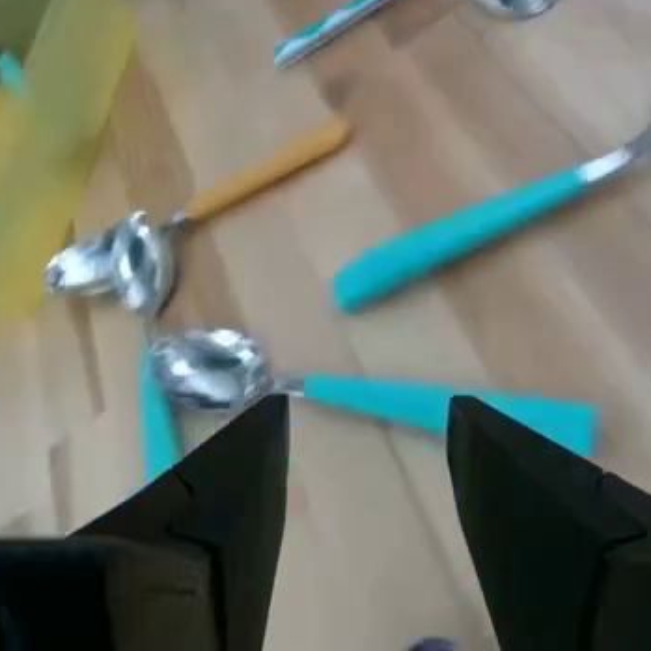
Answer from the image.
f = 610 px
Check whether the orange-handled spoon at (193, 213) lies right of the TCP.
no
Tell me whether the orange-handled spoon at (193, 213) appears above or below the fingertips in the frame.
above
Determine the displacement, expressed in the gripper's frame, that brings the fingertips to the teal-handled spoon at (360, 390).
0.8 cm to the right, 5.3 cm down, 11.4 cm forward
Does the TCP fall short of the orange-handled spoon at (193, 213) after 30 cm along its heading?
no
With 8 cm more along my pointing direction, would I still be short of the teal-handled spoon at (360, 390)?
yes
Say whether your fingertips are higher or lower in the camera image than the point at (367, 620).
higher
